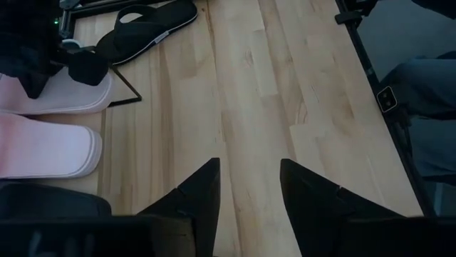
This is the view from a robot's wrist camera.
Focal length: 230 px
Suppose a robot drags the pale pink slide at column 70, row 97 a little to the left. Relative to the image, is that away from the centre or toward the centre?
Away from the centre.
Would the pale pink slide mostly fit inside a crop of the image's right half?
No.
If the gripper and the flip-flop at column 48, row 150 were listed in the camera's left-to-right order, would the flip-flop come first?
Yes.
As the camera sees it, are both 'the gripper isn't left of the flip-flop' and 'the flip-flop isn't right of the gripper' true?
Yes.
